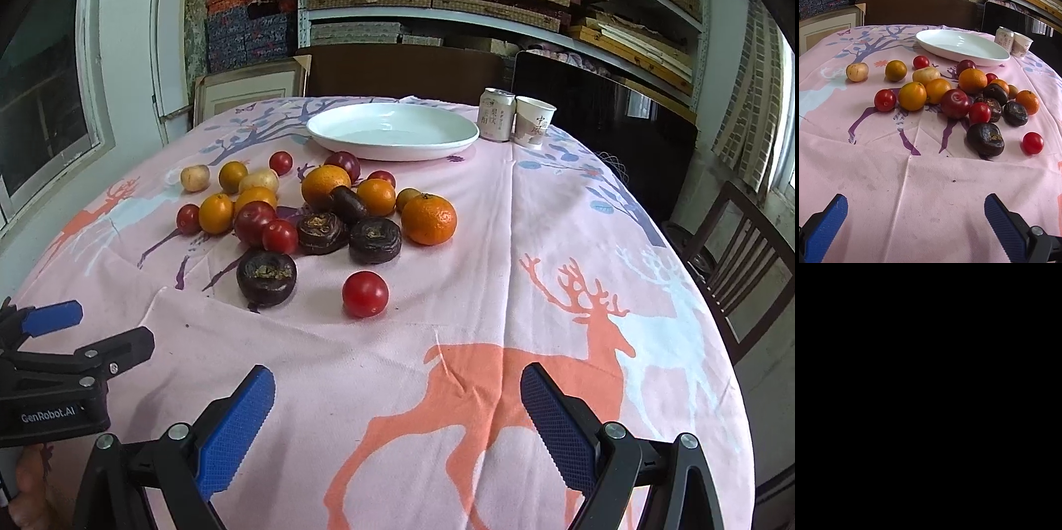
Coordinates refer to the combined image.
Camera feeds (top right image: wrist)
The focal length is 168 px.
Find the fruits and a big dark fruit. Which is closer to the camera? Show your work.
Fruits: at (953, 98), depth ≈ 19.3 cm
Big dark fruit: at (985, 139), depth ≈ 17.1 cm
Depths: 17.1 < 19.3
Closer to the camera: big dark fruit
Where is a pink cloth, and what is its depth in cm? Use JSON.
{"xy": [891, 188], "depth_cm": 15.3}
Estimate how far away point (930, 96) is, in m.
0.220
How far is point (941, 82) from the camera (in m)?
0.216
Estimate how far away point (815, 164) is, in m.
0.161
